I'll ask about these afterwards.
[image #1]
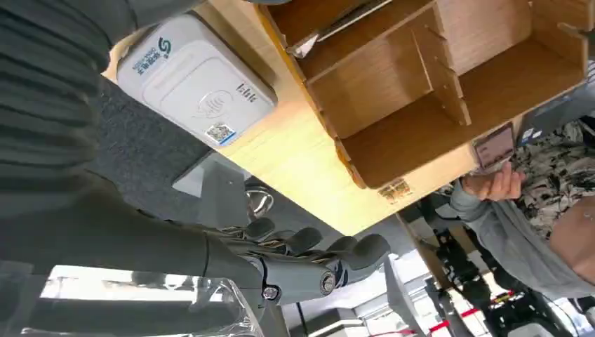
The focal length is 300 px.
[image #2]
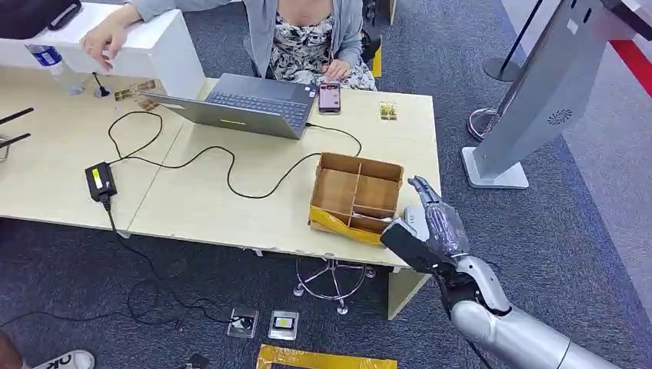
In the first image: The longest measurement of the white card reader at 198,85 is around 121 mm.
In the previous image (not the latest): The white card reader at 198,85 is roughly 84 mm across.
